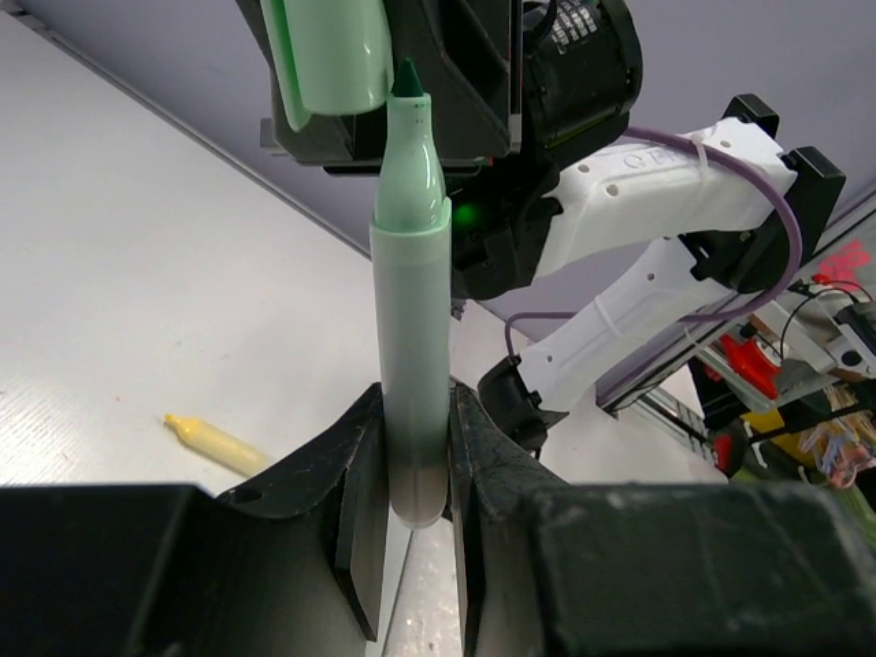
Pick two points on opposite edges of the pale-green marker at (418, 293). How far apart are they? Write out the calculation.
True size ≈ 1.4 cm
Opposite edges: (375, 293), (449, 293)
Size in the image = 449 − 375 = 74 px
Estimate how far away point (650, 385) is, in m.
0.87
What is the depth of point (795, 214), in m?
0.35
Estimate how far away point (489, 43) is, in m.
0.14
